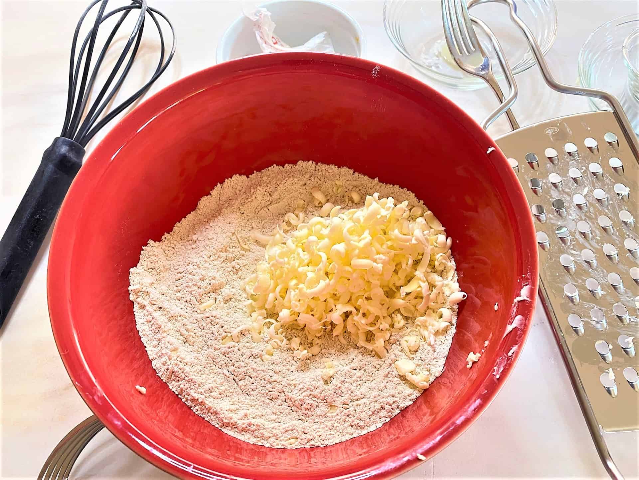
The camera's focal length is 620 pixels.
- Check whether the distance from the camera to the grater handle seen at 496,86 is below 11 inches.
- No
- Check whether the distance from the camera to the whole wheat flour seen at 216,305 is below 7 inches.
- No
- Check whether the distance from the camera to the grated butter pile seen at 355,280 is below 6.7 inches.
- No
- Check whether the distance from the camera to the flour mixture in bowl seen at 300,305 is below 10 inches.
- No
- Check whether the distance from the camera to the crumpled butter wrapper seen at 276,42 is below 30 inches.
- Yes
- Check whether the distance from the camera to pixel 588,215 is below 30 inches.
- Yes
